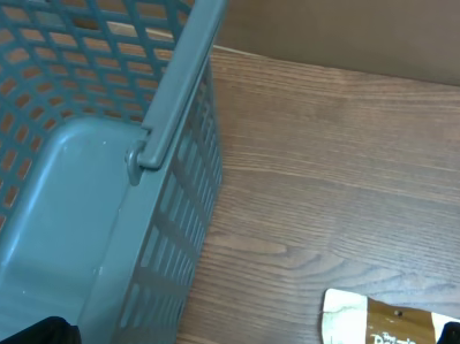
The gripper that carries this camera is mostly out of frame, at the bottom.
The off-center distance of the packet from the gripper centerline is 126 millimeters to the right.
Only counting the approach direction, the packet is forward of the fingertip plane by 205 millimeters.
